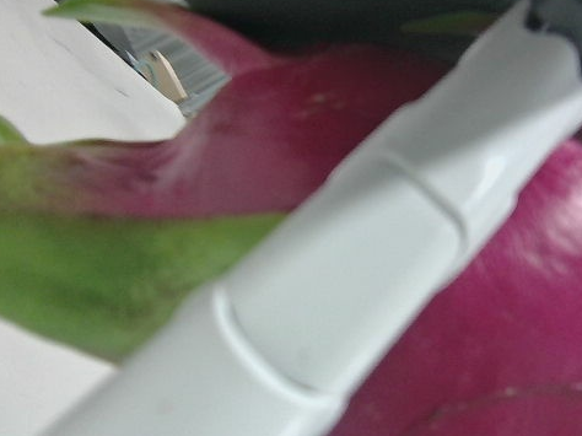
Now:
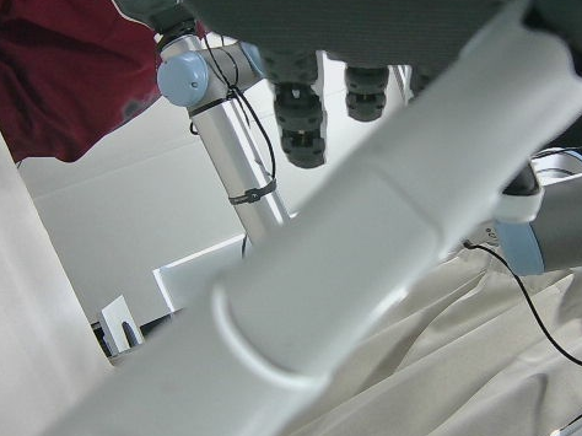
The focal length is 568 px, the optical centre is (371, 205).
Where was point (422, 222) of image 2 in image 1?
moved
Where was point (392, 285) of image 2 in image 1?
moved
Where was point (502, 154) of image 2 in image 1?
moved
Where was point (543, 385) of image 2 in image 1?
out of view
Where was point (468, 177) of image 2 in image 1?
moved
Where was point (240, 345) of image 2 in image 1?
moved
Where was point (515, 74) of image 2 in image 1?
moved
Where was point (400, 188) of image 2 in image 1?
moved
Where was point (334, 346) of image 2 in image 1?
moved
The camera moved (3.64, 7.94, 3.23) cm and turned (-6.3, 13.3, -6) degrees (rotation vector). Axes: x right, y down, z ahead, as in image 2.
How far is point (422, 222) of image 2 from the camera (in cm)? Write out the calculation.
Same point in image 1: it moved, so can't triangulate
Estimated depth: about 8.2 cm
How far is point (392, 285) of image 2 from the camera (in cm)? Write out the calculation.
Same point in image 1: it moved, so can't triangulate
Estimated depth: about 8.6 cm
